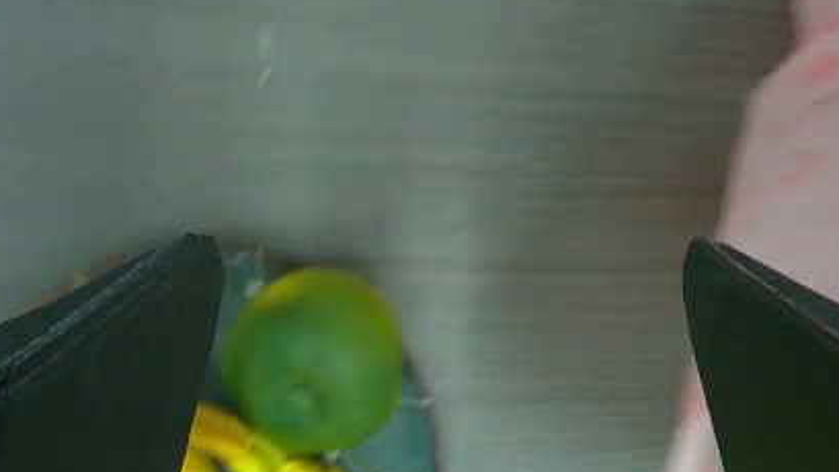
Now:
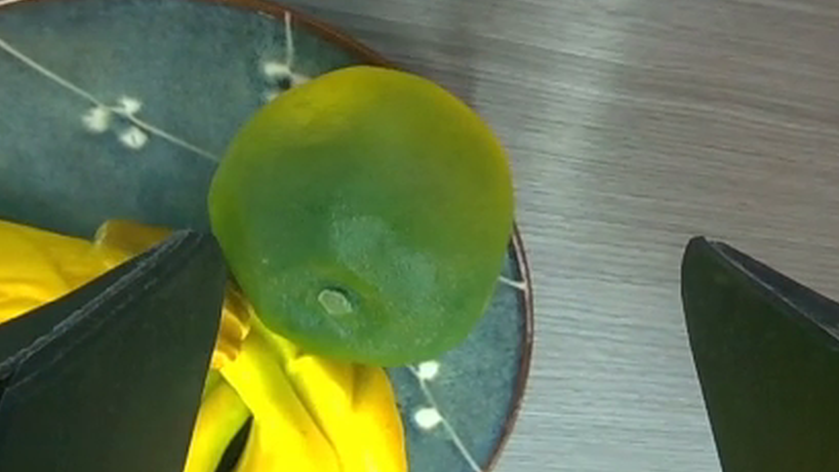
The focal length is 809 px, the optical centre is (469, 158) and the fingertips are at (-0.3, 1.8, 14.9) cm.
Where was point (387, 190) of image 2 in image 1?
[319, 321]
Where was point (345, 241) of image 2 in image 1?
[299, 353]
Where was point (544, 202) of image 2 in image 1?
[442, 356]
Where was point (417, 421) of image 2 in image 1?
out of view
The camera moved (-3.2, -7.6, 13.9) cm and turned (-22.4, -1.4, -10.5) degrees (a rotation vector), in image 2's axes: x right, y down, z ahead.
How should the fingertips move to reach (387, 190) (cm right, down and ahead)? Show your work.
Same point in image 1: (319, 321)
Lens distortion: small
Without the rotation = (319, 321) rotated by (22.4, 1.4, 10.5) degrees = (341, -26)
Disparity in y = -26 - 190 = -216 px
Pixels from centre = -26 - 158 = -184 px
Depth = (focal length × move down - pixels from centre × move ahead) / disparity = (809 × (-7.6) - (-184) × 13.9) / (-216) = (-6148.4 - (-2557.6)) / (-216) = -3590.8 / (-216) = 16.6 cm
Right of the camera = (x - centre x) × depth / focal length = (387 - 469) × 16.6 / 809 = -1.7 cm
Down from the camera = (y - centre y) × depth / focal length = (190 - 158) × 16.6 / 809 = 0.7 cm
From the fingertips = (right, down, depth) - fingertips = (-1.7, 0.7, 16.6) - (-0.3, 1.8, 14.9) = (-1.4, -1.1, 1.7) cm
Is that point where the fingertips would close? no
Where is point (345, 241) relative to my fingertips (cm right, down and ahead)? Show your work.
Same point in image 1: (299, 353)
Lens distortion: small
Without the rotation = (299, 353) rotated by (22.4, 1.4, 10.5) degrees = (318, 2)
Disparity in y = 2 - 241 = -239 px
Pixels from centre = 2 - 158 = -156 px
Depth = (focal length × move down - pixels from centre × move ahead) / disparity = (809 × (-7.6) - (-156) × 13.9) / (-239) = (-6148.4 - (-2168.4)) / (-239) = -3980 / (-239) = 16.7 cm
Right of the camera = (x - centre x) × depth / focal length = (345 - 469) × 16.7 / 809 = -2.6 cm
Down from the camera = (y - centre y) × depth / focal length = (241 - 158) × 16.7 / 809 = 1.7 cm
From the fingertips = (right, down, depth) - fingertips = (-2.6, 1.7, 16.7) - (-0.3, 1.8, 14.9) = (-2.3, -0.1, 1.8) cm
Is that point where the fingertips would close? maybe
